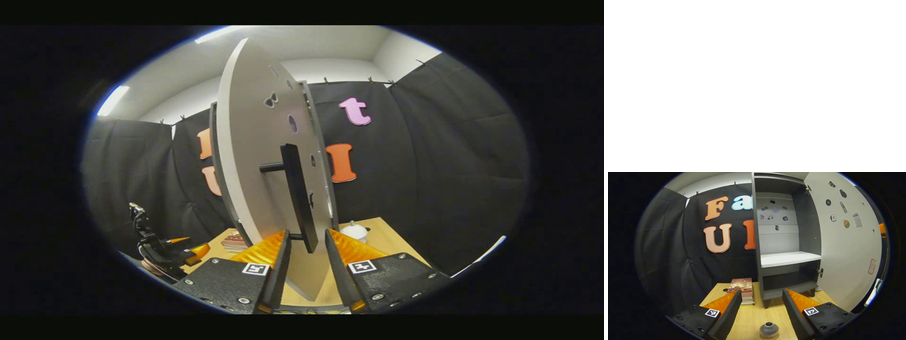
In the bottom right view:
Relative to the camera, is pixel column 815, row 242 nearer than the cabinet seen at column 786, row 235? Reply YES or NO.
YES.
Need depth of pixel column 724, row 244 from the camera.
78.7 centimetres.
pixel column 817, row 237 or pixel column 807, row 251 nearer to camera
Pixel column 817, row 237.
So how far away from us is pixel column 745, row 283 in this picture?
59.8 centimetres.
quick q: pixel column 784, row 216 under 100 centimetres from the cam? Reply YES or NO.
YES.
